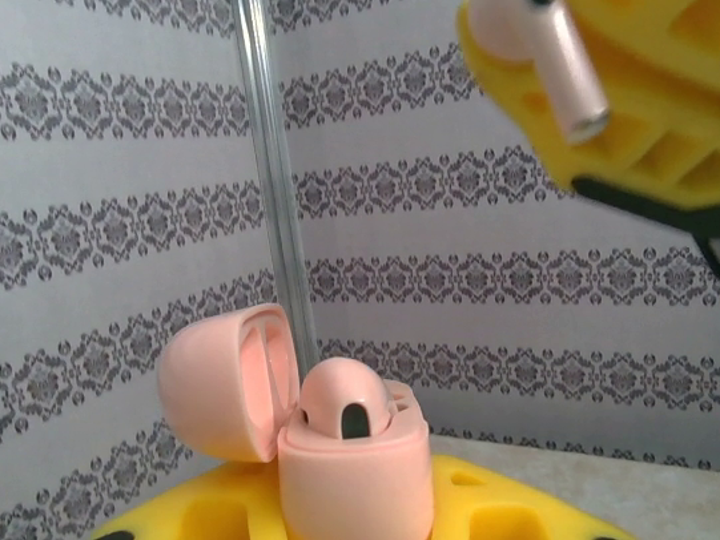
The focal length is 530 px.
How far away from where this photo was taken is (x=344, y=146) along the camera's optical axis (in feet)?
2.49

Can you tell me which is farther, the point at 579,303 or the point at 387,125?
the point at 387,125

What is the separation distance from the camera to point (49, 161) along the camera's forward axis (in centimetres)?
52.1

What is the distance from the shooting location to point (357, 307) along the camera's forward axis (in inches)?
31.93

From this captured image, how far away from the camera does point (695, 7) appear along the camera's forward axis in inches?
2.91

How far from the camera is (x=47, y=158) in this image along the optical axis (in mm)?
518

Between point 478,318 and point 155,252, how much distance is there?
43.1 centimetres

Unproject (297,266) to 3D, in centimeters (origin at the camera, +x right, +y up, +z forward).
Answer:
(-9.9, 0.5, 83.2)

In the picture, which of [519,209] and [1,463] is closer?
[1,463]

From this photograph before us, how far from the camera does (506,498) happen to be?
6.8 cm

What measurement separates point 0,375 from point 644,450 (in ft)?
2.40

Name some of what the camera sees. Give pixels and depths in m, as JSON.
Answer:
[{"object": "metal frame post", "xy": [268, 166], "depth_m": 0.799}, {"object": "pink charging case", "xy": [348, 496], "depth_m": 0.059}]

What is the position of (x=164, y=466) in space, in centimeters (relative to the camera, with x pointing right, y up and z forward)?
(-23.9, -24.0, 62.8)

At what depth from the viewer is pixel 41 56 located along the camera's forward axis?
1.695 ft

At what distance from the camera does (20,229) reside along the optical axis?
19.42 inches

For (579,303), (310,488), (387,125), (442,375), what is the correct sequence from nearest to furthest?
(310,488)
(579,303)
(387,125)
(442,375)

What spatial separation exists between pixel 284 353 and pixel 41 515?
0.55 metres
